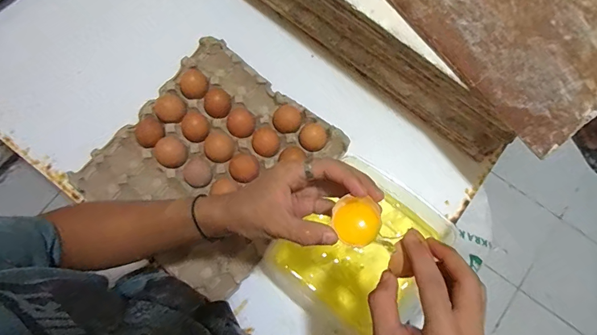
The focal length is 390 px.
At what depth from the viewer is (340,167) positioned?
314 millimetres

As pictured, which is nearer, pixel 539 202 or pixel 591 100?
pixel 591 100

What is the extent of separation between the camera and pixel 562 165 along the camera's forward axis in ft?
4.47

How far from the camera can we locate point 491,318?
4.308 feet

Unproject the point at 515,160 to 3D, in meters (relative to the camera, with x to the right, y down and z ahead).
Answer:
(0.752, -0.025, 1.348)

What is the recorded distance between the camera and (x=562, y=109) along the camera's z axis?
18.13 inches

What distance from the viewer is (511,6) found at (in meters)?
0.49

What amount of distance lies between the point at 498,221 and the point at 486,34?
3.431 feet

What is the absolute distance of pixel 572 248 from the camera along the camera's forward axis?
1356 millimetres

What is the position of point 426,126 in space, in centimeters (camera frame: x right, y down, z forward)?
(20.7, -6.6, 62.8)

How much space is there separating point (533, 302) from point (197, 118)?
1.30 m

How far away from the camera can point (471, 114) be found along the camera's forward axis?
21.89 inches

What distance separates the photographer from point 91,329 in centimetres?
29.8

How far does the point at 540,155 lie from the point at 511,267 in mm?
1049

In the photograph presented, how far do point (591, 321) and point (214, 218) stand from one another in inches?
58.64

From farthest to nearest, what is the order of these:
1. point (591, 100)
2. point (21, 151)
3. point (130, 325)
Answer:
1. point (21, 151)
2. point (591, 100)
3. point (130, 325)

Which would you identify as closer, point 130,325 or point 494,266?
point 130,325

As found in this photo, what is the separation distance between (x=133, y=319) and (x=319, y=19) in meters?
0.49

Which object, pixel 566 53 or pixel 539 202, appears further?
pixel 539 202

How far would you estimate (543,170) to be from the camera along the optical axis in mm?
1359

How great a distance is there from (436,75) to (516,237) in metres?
1.08

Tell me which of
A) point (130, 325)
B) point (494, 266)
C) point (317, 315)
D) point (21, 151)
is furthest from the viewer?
point (494, 266)

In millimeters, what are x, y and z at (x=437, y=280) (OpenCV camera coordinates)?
(99, 81, 278)
